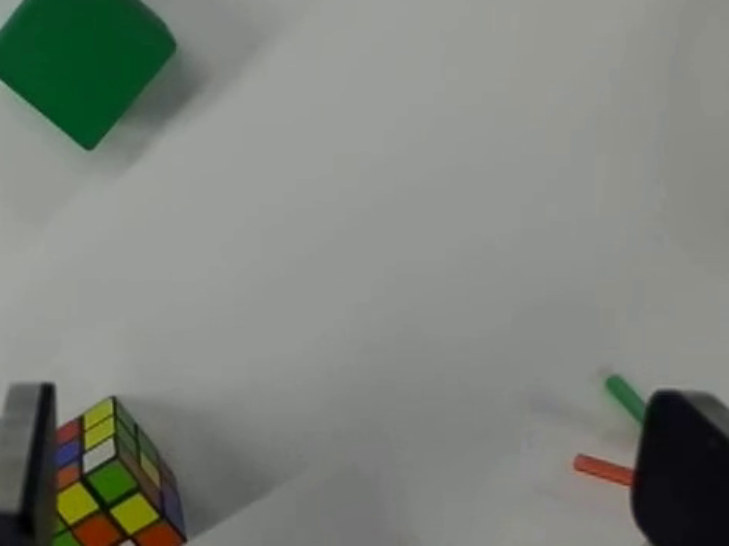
Could you estimate how far the green block at (81, 47) is from the camera?
Roughly 0.360 metres.
What's the camera's distance to the point at (102, 63)?
0.363 metres from the camera.
What depth would a depth sensor at the camera report for the point at (179, 167)?
0.434 metres or so.
does the point at (198, 377) exceed 0.88 metres in distance from the camera
(yes/no)
No
Depth reading at the point at (686, 371)?
Roughly 0.528 metres from the viewpoint.
Where along the depth axis is the point at (69, 405), counting from the camera?
0.458 metres from the camera.
The point at (686, 371) from the green block at (81, 47), distance?
Best guess: 0.317 metres.
What's the distance from my viewpoint to the point at (569, 321)?
Somewhere near 0.504 metres.
